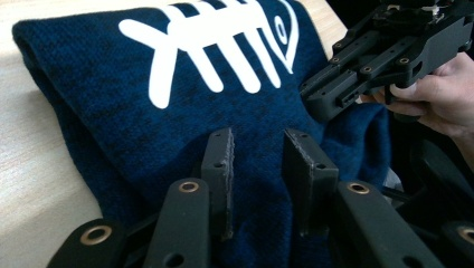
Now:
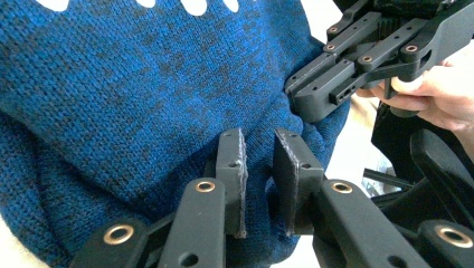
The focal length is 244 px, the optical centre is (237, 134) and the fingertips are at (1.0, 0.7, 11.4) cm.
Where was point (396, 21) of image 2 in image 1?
[392, 38]
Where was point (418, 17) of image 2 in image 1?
[410, 35]
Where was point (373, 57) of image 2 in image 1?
[373, 68]
